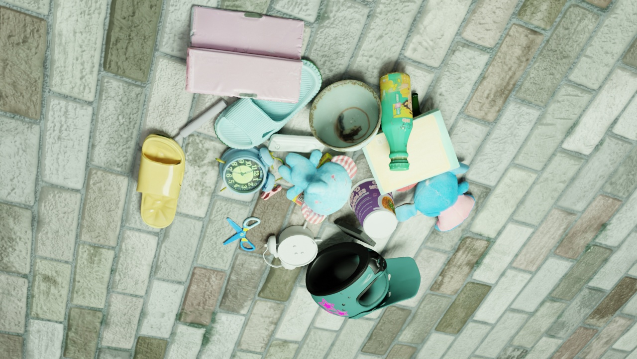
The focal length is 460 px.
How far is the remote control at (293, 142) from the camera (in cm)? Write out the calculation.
Edges: (268, 144), (325, 146)
Actual size across the line of sight ≈ 13.4 cm
Size in the image = sqrt((325 - 268)^2 + (146 - 144)^2) = 57 px
Depth = focal length * actual size / size in the image = 460 * 13.4 / 57 = 108.1 cm
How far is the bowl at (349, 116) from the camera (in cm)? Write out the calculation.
Edges: (346, 79), (346, 152)
Actual size across the line of sight ≈ 16.2 cm
Size in the image = 152 - 79 = 73 px
Depth = focal length * actual size / size in the image = 460 * 16.2 / 73 = 102.1 cm
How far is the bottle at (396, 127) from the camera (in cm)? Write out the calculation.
Edges: (395, 72), (398, 170)
Actual size across the line of sight ≈ 21.5 cm
Size in the image = sqrt((398 - 395)^2 + (170 - 72)^2) = 98 px
Depth = focal length * actual size / size in the image = 460 * 21.5 / 98 = 100.9 cm
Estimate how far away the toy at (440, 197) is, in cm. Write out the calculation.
Edges: (398, 220), (469, 186)
Actual size across the line of sight ≈ 20.1 cm
Size in the image = sqrt((469 - 398)^2 + (220 - 186)^2) = 79 px
Depth = focal length * actual size / size in the image = 460 * 20.1 / 79 = 117.0 cm
